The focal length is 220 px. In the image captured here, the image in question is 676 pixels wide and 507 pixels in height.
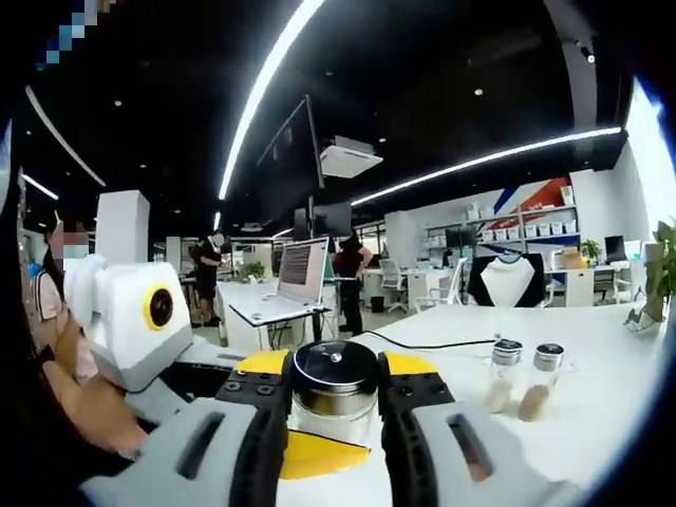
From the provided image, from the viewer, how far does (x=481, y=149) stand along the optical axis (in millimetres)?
3009

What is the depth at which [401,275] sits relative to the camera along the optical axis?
3.70 metres

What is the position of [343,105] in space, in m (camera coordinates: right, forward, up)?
(0.116, 2.396, 1.889)

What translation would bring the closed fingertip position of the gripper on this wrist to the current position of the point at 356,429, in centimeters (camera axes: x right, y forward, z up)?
(0.0, -3.6, -4.0)

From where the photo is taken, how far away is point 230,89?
1.81 m

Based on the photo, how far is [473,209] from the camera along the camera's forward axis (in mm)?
4520

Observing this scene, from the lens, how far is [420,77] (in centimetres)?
178.8

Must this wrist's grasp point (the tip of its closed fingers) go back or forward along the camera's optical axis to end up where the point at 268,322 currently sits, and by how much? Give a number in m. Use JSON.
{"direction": "forward", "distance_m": 0.504}

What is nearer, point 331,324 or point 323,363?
point 323,363

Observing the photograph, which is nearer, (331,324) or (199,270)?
(331,324)

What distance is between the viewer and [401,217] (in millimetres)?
6071

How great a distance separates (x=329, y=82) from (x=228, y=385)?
2.78 meters

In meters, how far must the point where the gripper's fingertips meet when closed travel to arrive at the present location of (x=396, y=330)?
0.75

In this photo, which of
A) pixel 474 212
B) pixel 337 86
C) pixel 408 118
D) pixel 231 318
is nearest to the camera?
pixel 231 318

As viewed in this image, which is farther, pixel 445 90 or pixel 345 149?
pixel 345 149

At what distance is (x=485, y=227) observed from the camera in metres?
4.37

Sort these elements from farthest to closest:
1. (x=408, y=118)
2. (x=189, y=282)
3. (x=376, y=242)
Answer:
1. (x=376, y=242)
2. (x=189, y=282)
3. (x=408, y=118)

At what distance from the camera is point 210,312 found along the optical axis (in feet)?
11.29

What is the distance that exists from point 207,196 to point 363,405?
5788 millimetres

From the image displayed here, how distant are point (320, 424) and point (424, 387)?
62 millimetres

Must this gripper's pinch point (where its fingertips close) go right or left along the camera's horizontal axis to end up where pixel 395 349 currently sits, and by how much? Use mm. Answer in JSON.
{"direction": "right", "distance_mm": 176}

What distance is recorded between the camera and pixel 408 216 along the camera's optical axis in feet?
19.64

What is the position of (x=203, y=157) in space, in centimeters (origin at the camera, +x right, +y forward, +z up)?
(-230.3, 315.6, 166.4)

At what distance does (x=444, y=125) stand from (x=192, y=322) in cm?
521.1

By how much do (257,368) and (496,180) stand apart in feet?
19.55

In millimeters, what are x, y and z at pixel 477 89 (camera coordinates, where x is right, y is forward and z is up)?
(1481, 1464, 1693)

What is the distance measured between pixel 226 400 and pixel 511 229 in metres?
5.42
